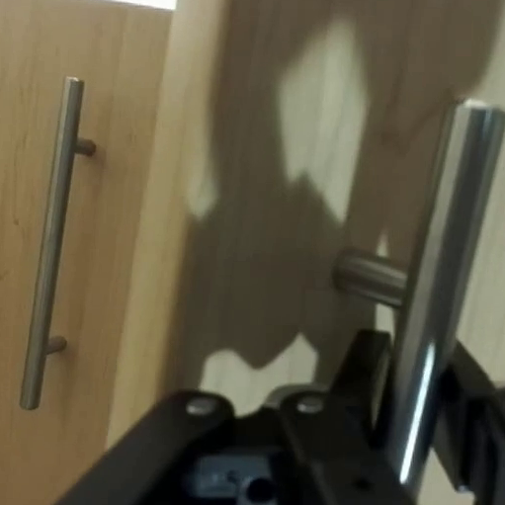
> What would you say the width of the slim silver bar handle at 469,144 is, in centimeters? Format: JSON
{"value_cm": 1.1}
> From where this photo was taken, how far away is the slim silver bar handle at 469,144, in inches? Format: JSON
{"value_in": 5.2}
